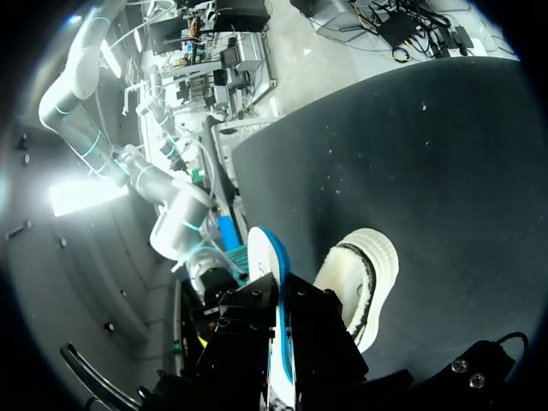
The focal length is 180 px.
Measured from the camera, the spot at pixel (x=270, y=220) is 485 mm away.
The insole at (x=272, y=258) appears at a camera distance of 114 mm.
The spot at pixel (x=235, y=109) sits 2642 mm from the camera.
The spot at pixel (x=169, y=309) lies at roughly 3211 mm from the camera.
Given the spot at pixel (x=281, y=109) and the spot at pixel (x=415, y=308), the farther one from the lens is the spot at pixel (x=281, y=109).
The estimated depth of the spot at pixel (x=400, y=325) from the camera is 161 mm.
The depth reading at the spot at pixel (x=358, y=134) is 160 mm.
